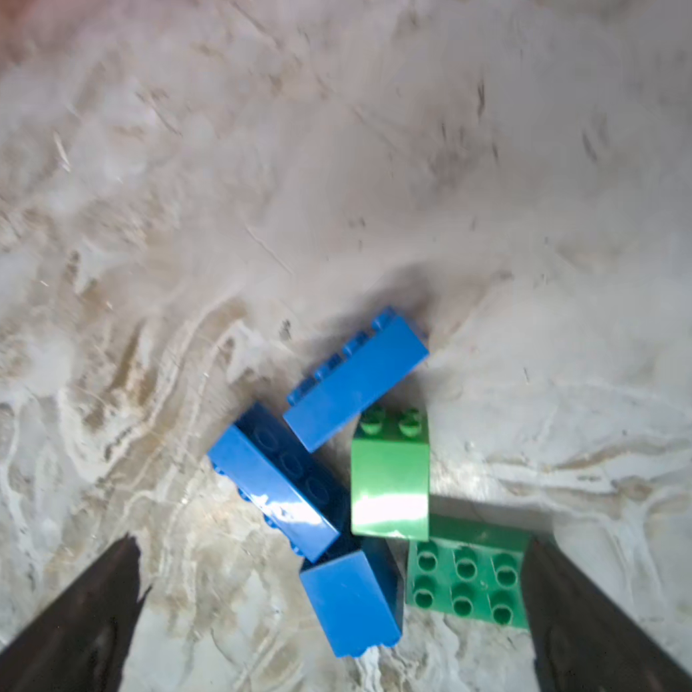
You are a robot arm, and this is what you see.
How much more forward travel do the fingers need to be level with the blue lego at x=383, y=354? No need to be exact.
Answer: 0.09 metres
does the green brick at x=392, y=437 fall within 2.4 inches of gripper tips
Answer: no
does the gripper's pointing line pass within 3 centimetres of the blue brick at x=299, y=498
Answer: no
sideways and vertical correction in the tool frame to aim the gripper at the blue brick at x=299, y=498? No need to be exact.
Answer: 0.01 metres to the left, 0.06 metres down
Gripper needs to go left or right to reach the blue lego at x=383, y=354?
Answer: right
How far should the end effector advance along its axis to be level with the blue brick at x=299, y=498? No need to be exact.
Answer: 0.07 metres
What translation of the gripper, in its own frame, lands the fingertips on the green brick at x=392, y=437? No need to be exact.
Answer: 0.03 metres to the right, 0.04 metres down, 0.08 metres forward
